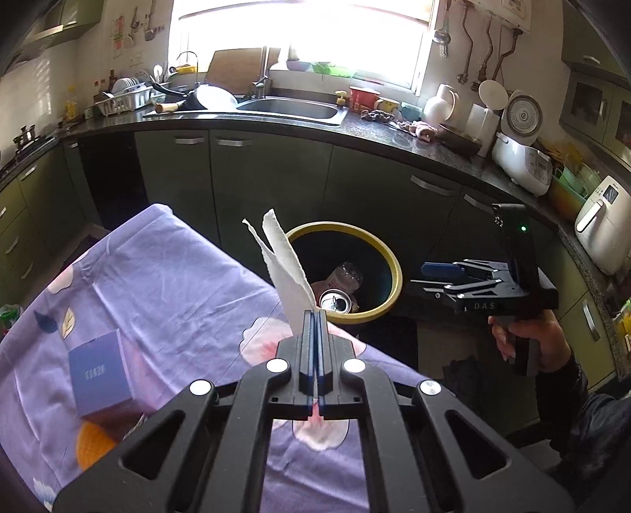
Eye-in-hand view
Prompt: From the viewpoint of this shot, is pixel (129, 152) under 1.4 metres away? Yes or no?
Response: yes

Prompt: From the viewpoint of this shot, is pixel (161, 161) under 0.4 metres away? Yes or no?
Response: no

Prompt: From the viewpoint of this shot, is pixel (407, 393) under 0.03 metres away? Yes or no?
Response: no

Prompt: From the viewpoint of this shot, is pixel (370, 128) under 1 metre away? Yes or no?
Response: yes

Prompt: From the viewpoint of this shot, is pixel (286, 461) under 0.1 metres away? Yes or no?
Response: no

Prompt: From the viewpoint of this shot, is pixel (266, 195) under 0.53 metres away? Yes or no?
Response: no

